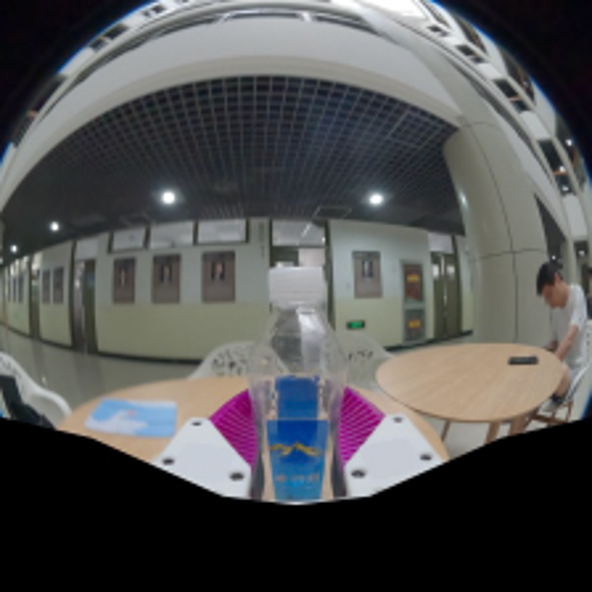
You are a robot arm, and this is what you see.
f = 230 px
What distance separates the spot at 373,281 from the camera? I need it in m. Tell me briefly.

Close to 4.7m.

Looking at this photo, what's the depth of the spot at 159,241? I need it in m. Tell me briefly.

3.9m.

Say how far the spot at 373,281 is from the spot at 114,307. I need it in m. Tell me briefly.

Close to 5.5m.

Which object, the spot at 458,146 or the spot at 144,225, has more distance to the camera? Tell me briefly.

The spot at 144,225, by depth.

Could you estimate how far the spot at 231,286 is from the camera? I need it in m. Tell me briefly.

Close to 4.2m.

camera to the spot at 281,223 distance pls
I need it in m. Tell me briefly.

Somewhere near 4.5m.

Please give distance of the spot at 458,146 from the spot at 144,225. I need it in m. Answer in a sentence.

It's about 5.2m.

